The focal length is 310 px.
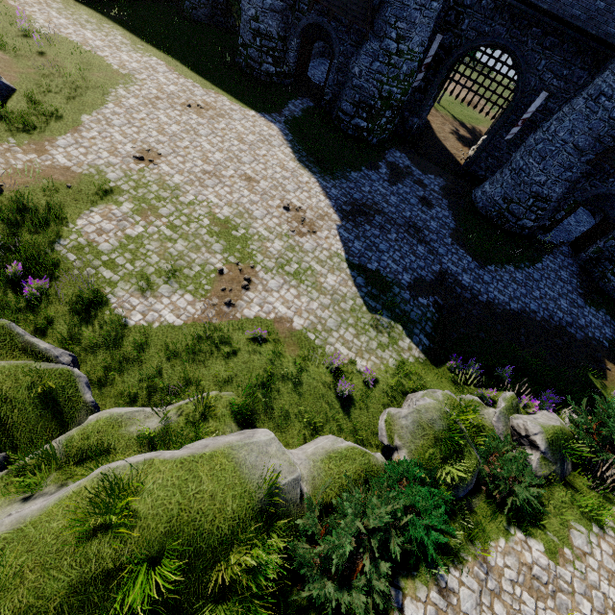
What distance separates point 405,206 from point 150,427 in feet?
55.2

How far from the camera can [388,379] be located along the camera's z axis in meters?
11.0

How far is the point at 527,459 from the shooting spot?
909 cm

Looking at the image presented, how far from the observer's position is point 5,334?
24.8 feet

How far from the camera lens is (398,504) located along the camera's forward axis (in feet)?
20.4

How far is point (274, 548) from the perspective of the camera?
210 inches

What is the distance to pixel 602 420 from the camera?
9.68 meters

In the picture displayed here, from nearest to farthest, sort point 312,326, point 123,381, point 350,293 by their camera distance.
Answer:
point 123,381 → point 312,326 → point 350,293

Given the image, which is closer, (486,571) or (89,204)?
(486,571)

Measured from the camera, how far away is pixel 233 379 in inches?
373

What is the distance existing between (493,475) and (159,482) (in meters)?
8.06

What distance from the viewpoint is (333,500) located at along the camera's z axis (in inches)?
247

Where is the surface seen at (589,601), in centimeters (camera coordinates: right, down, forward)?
(659, 686, 718)

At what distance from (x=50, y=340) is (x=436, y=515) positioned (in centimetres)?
1131

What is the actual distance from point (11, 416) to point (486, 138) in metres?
27.0

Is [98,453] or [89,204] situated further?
[89,204]

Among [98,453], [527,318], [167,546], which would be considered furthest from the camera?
[527,318]

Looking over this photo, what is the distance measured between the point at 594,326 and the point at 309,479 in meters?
18.8

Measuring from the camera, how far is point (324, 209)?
15.5 metres

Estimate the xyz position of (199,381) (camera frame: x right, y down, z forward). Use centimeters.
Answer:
(-330, 227, 939)

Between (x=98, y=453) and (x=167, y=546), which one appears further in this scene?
(x=98, y=453)

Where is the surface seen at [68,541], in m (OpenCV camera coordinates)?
(-3.39, 3.32, 4.36)

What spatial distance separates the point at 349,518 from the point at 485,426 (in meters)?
5.95
